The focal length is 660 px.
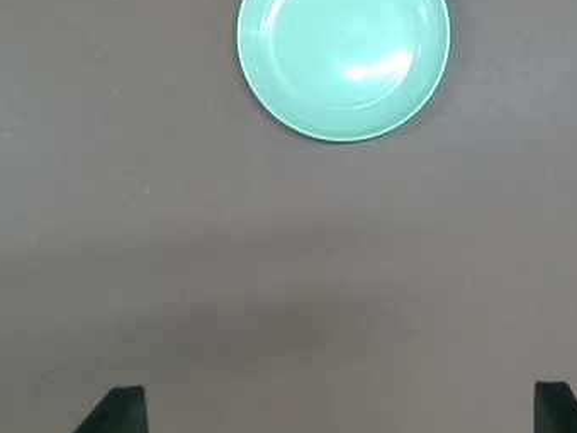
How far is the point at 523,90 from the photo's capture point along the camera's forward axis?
0.597 meters

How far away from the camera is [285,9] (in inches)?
24.30

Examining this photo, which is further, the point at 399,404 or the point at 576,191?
the point at 399,404

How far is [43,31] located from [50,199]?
6.43 inches

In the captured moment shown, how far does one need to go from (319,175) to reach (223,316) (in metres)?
0.167

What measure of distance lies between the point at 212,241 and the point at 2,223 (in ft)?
0.682

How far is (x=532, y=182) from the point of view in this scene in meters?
0.605

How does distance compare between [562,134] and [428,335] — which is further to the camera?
[428,335]

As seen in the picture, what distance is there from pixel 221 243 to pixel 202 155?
8.7 cm

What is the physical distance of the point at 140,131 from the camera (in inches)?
25.88

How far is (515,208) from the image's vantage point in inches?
24.03

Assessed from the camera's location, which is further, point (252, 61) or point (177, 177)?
point (177, 177)

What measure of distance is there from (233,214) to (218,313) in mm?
97

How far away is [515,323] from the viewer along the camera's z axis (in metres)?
0.623

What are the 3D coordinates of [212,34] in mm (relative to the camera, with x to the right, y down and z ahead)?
(-72, -175, 636)

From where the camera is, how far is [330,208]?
637mm

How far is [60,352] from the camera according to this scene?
27.33 inches

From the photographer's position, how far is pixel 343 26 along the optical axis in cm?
61.1

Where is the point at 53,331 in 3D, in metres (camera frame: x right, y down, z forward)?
(-0.226, 0.111, 0.693)

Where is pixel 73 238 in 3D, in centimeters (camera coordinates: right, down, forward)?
(-20.6, 1.9, 67.9)

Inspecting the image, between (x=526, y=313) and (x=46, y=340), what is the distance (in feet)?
1.542
